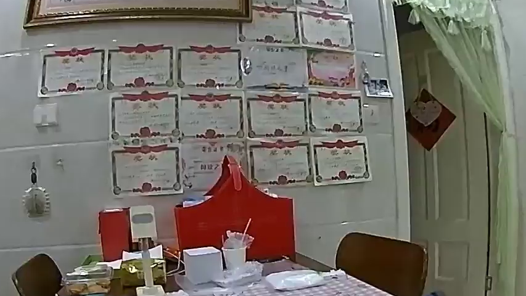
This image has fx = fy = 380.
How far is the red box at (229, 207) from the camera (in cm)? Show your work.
Physical size ≈ 41.5 cm
Opposite edges: (175, 207), (293, 207)
Apparent size = 293 - 175 = 118 px
Distance = focal length · physical size / apparent size = 380 · 41.5 / 118 = 133.6 cm
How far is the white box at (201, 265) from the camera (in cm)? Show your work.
Physical size ≈ 10.9 cm
Opposite edges: (184, 265), (222, 265)
Apparent size = 222 - 184 = 38 px
Distance = focal length · physical size / apparent size = 380 · 10.9 / 38 = 109.0 cm
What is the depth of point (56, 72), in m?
1.26
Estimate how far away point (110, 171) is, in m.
1.35
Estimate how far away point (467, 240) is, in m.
2.29
